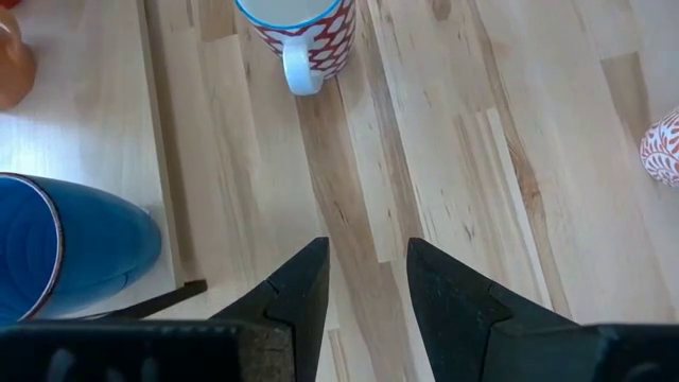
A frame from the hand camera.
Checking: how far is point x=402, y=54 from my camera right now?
approx. 319 millimetres
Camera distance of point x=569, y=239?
approx. 284 millimetres
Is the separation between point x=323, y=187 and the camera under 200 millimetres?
no
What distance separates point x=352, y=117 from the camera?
approx. 318 millimetres
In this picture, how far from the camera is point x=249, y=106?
approx. 331 millimetres
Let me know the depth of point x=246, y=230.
approx. 318 millimetres
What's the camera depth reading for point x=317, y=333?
approx. 82 millimetres
